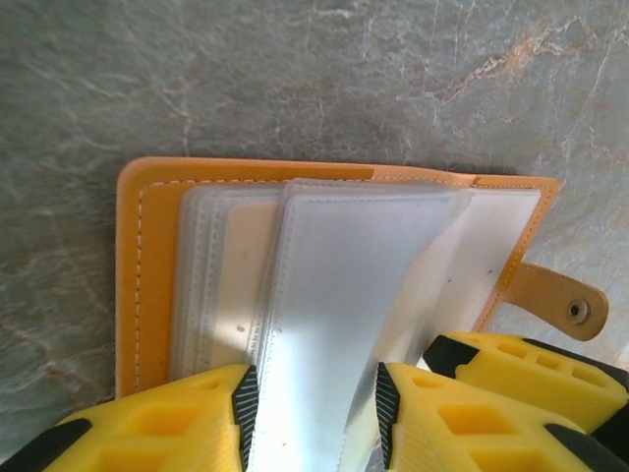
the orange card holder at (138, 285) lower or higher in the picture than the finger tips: Higher.
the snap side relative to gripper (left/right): Right.
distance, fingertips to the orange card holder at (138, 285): 4.7 cm.
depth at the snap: 13.9 cm.
